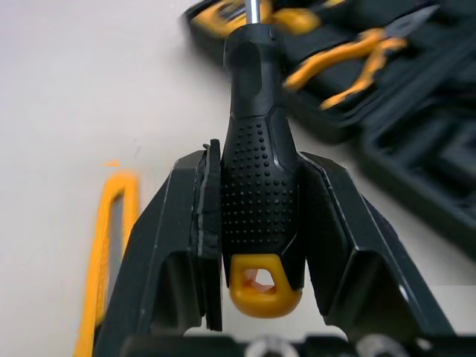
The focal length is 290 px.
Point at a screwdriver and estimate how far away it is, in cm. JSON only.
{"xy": [260, 163], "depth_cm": 7.8}
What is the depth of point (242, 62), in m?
0.09
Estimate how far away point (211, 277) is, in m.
0.06
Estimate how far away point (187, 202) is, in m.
0.06
